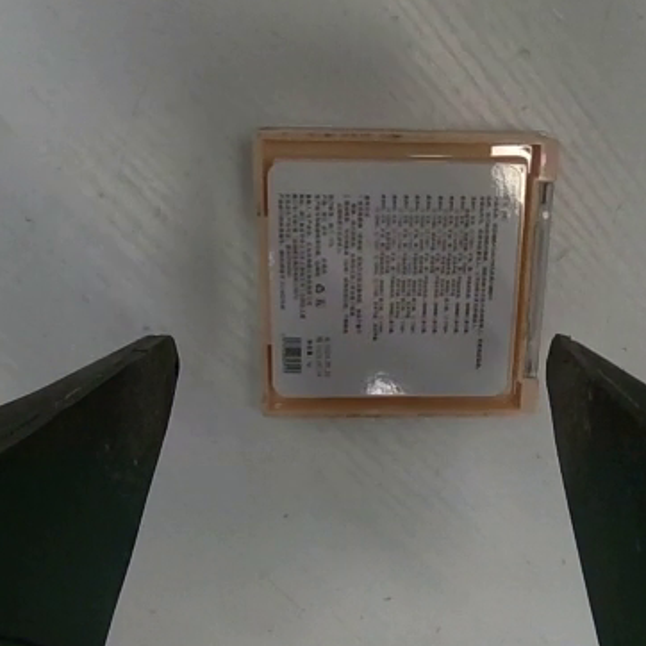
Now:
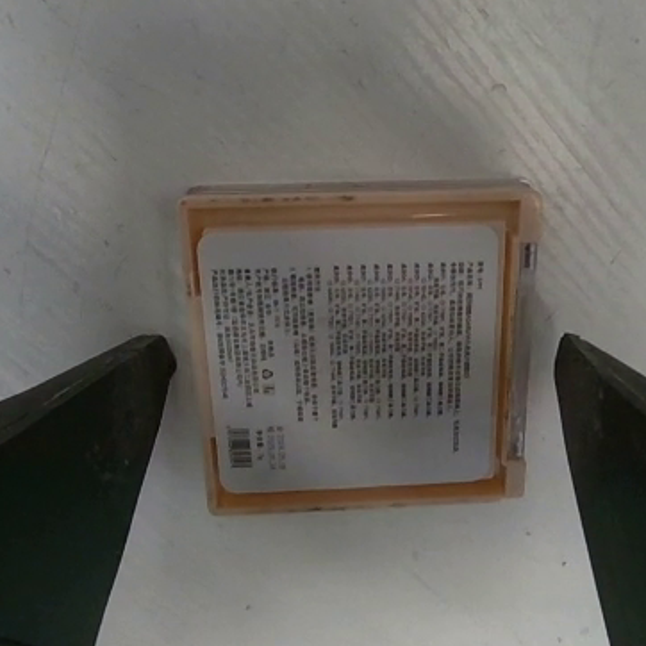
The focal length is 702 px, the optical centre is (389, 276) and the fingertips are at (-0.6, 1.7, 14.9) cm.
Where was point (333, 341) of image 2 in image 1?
[377, 261]
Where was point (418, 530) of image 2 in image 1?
[442, 441]
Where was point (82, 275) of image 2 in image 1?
[165, 202]
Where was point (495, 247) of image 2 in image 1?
[518, 184]
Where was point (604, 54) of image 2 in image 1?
[613, 27]
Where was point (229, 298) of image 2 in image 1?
[291, 220]
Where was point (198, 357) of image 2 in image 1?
[261, 272]
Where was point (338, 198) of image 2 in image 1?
[387, 136]
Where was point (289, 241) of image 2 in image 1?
[346, 172]
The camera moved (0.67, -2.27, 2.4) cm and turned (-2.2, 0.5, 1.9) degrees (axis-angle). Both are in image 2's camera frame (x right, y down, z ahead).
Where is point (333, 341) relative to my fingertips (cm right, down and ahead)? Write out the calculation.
In image 1: (377, 261)
Lens distortion: small
Without the rotation = (377, 261) rotated by (2.2, -0.5, -1.9) degrees = (370, 235)
Parallax in y = 235 - 341 = -106 px
Pixels from centre = 235 - 276 = -41 px
Depth = (focal length · move down - pixels from centre · move ahead) / parallax = (702 · (-2.27) - (-41) · 2.4) / (-106) = (-1593.54 - (-98.4)) / (-106) = -1495.14 / (-106) = 14.1 cm
Right of the camera = (x - centre x) · depth / focal length = (333 - 389) · 14.1 / 702 = -1.1 cm
Down from the camera = (y - centre y) · depth / focal length = (341 - 276) · 14.1 / 702 = 1.3 cm
From the fingertips = (right, down, depth) - fingertips = (-1.1, 1.3, 14.1) - (-0.6, 1.7, 14.9) = (-0.5, -0.4, -0.8) cm
Is that point where the fingertips would close? yes
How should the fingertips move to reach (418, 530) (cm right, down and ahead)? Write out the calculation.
In image 1: (442, 441)
Lens distortion: small
Without the rotation = (442, 441) rotated by (2.2, -0.5, -1.9) degrees = (440, 411)
Parallax in y = 411 - 530 = -119 px
Pixels from centre = 411 - 276 = 135 px
Depth = (focal length · move down - pixels from centre · move ahead) / parallax = (702 · (-2.27) - 135 · 2.4) / (-119) = (-1593.54 - 324) / (-119) = -1917.54 / (-119) = 16.1 cm
Right of the camera = (x - centre x) · depth / focal length = (418 - 389) · 16.1 / 702 = 0.7 cm
Down from the camera = (y - centre y) · depth / focal length = (530 - 276) · 16.1 / 702 = 5.8 cm
From the fingertips = (right, down, depth) - fingertips = (0.7, 5.8, 16.1) - (-0.6, 1.7, 14.9) = (1.3, 4.1, 1.2) cm
Is that point where the fingertips would close? no
